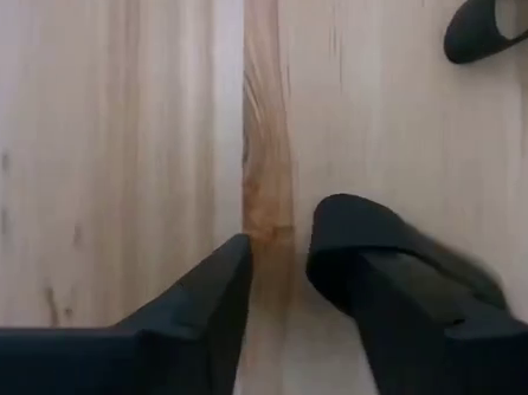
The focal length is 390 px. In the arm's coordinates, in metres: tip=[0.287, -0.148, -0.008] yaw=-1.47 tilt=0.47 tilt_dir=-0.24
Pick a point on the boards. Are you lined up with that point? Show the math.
Boards: pixel (276, 264)
Where the gripper would land: (302, 252)
Error right in the image ≈ -0.007 m
Error up in the image ≈ -0.004 m
Image right, in the arm's axes = (cos(yaw), sin(yaw)) = (cos(-1.47), sin(-1.47)) = (0.101, -0.995)
Image up, in the arm's axes = (-sin(yaw), cos(yaw)) = (0.995, 0.101)
Move = error right · image right + error up · image up = -0.007 · (0.101, -0.995) + (-0.004) · (0.995, 0.101) = (-0.005, 0.007) m
Target = tip + move = (0.287, -0.148) + (-0.005, 0.007) = (0.282, -0.141) m
Distance to move = √((-0.005)² + 0.007²) = 0.009 m
Lined up (within 0.02 m)? 0.009 < 0.02, so yes
